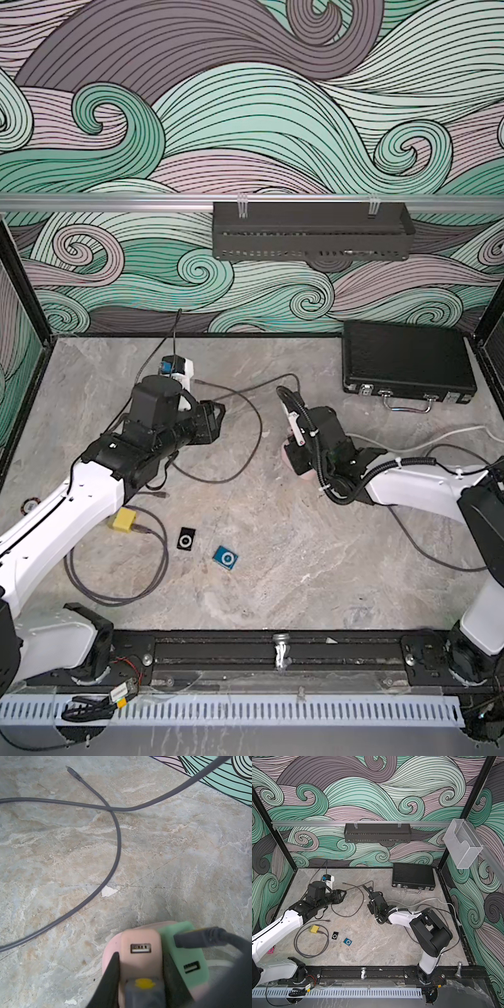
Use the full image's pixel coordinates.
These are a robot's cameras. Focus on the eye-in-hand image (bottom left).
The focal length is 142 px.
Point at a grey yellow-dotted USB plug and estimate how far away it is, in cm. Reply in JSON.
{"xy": [143, 993], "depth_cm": 7.0}
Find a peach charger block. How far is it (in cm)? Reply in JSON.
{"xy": [140, 939], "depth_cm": 9.1}
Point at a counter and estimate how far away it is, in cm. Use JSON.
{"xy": [21, 887], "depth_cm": 17.6}
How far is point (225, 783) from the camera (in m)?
0.343
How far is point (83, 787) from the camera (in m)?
0.261
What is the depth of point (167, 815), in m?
0.272
